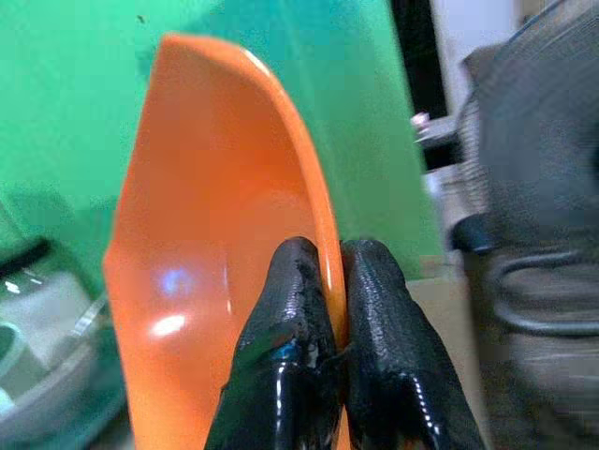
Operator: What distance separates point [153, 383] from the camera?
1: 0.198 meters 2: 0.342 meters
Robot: 1: 0.198 meters
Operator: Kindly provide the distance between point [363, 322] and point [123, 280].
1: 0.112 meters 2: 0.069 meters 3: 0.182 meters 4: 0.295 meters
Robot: 3: 0.182 meters
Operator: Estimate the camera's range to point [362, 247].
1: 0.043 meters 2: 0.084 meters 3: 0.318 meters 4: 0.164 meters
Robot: 2: 0.084 meters
